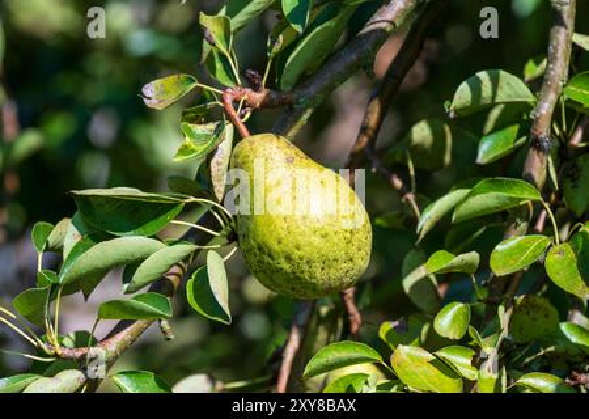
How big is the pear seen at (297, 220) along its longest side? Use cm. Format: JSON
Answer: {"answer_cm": 8.8}
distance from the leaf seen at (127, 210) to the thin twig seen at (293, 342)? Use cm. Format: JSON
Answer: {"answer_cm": 17.9}
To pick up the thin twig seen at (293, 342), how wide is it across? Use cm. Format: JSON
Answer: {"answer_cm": 0.8}
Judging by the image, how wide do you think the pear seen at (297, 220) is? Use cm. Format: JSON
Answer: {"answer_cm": 6.1}
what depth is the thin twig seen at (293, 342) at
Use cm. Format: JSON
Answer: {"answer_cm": 93.7}
